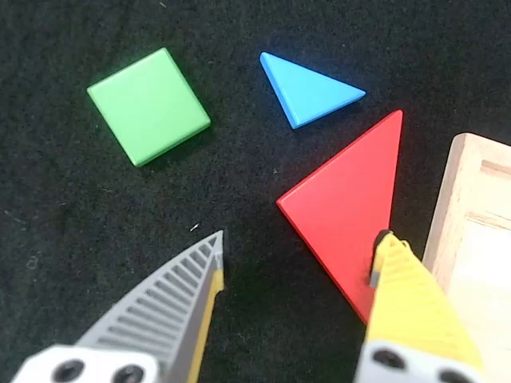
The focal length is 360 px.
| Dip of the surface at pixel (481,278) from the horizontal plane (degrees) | 1 |
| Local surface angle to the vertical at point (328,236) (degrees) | 88 |
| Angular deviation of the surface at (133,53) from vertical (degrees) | 90 |
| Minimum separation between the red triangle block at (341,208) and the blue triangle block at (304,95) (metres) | 0.013 |
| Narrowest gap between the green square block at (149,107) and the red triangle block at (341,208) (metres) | 0.041 |
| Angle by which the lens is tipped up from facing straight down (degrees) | 8 |
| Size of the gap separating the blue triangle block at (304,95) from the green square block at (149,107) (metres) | 0.030 |
